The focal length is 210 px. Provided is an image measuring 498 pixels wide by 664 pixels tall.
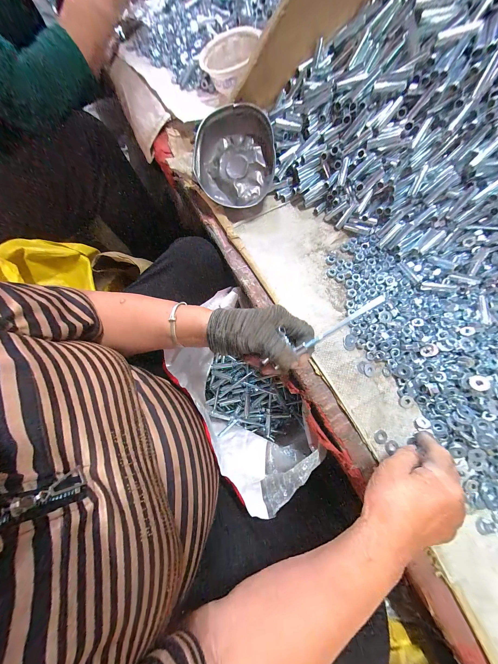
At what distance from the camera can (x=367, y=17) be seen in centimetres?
29.7

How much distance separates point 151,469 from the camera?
0.22 m

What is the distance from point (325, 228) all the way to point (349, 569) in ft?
1.43

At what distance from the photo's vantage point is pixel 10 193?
44.3 cm

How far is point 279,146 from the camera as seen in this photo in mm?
353

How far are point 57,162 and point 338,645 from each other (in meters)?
0.81

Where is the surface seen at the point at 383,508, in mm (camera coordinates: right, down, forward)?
(135, 177, 215)

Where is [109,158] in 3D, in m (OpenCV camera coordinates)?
(-0.300, -0.372, 0.459)

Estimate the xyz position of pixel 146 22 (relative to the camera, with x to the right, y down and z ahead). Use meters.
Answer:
(-0.176, -0.532, 0.369)

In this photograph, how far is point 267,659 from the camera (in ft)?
0.62

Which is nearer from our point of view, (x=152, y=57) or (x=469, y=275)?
(x=469, y=275)

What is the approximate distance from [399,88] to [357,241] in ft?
0.64

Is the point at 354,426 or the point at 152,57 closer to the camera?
the point at 354,426

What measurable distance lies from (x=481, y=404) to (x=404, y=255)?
222 millimetres

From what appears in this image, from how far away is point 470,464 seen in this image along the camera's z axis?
0.27m

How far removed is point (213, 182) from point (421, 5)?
1.075 ft

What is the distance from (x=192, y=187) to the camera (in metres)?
0.37

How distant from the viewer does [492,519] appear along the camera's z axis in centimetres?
27.0

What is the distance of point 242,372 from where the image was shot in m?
0.48

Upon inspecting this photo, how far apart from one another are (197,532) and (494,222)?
1.869 feet

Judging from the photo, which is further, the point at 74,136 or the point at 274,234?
the point at 74,136
